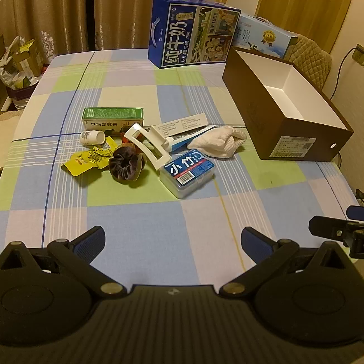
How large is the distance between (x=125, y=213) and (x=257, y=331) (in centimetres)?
28.7

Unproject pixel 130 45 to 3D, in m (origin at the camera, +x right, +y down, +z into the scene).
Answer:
(-0.397, -1.068, 1.346)

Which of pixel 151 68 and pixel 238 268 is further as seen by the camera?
pixel 151 68

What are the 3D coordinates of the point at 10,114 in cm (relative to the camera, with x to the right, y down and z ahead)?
(-85.7, -33.5, 74.4)

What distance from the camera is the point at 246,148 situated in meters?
0.438

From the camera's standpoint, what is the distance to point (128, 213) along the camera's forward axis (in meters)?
0.309

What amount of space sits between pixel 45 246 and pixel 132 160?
0.190m

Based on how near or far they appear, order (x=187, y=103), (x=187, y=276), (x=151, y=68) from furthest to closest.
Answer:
(x=151, y=68)
(x=187, y=103)
(x=187, y=276)

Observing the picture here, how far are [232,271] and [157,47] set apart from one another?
0.614m

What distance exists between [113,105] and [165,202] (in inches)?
10.82

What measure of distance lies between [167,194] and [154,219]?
50mm

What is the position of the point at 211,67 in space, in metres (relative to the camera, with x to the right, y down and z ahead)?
(0.106, -0.394, 0.642)

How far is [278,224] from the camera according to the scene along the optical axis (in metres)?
0.337

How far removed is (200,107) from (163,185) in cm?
25.0

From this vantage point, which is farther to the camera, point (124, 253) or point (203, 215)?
point (203, 215)

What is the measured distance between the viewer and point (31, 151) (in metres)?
0.340

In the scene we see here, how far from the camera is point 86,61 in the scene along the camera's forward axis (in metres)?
0.560

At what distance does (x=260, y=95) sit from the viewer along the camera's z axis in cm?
39.6

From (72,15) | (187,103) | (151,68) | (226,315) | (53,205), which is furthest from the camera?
(72,15)

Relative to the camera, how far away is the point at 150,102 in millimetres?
474

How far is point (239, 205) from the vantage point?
0.349 m

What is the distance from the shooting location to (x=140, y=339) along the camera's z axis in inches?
1.58

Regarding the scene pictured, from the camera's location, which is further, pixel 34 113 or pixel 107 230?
pixel 34 113
